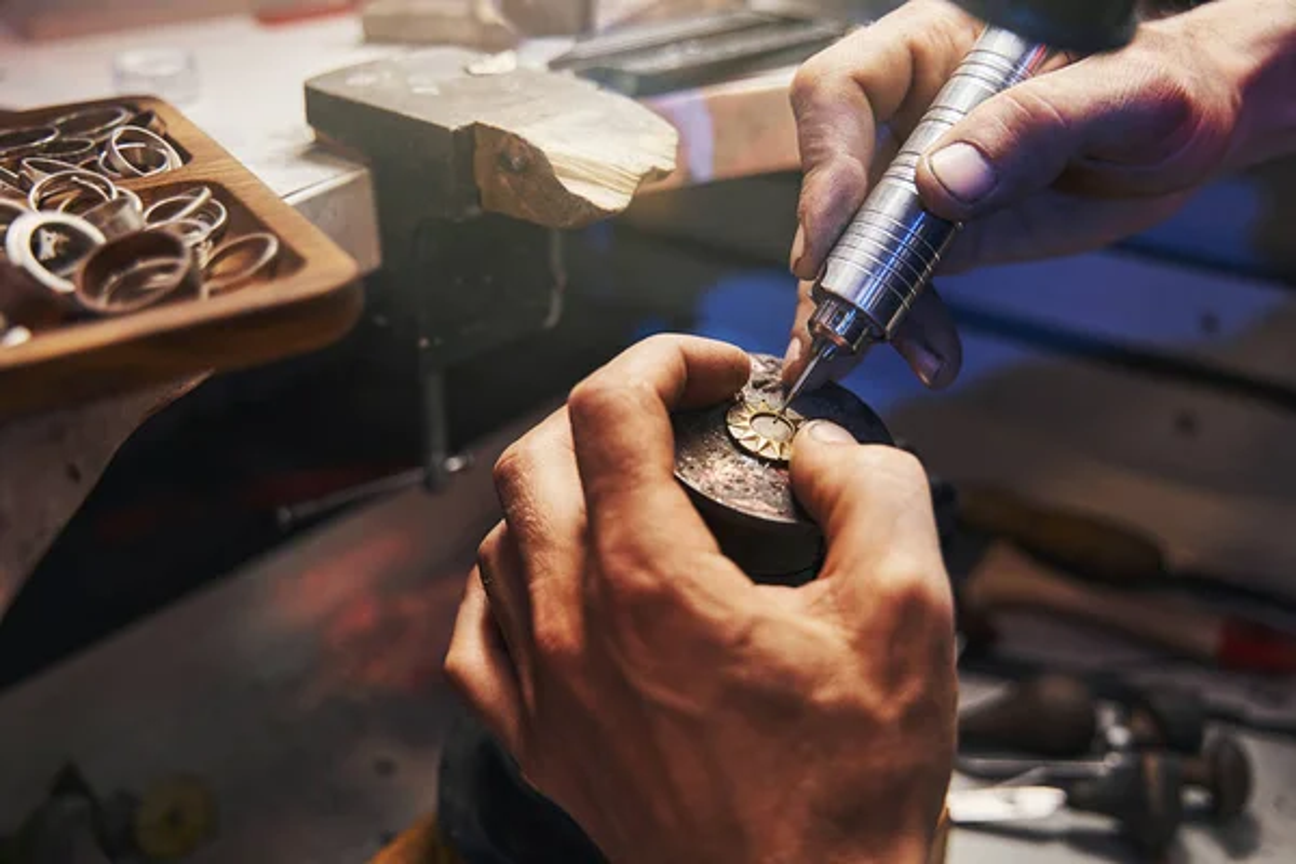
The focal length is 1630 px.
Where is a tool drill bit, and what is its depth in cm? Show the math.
Pixel: (901, 221)
Edge pixels: (789, 402), (1009, 31)
Span in the image = sqrt((1009 - 789)^2 + (402 - 31)^2) = 431 px
True span: about 10.0 cm
Distance = focal length * true span / span in the image = 1630 * 10.0 / 431 = 37.8 cm
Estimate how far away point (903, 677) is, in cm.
32.0
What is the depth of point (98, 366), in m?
0.32
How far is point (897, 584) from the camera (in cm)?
31.7
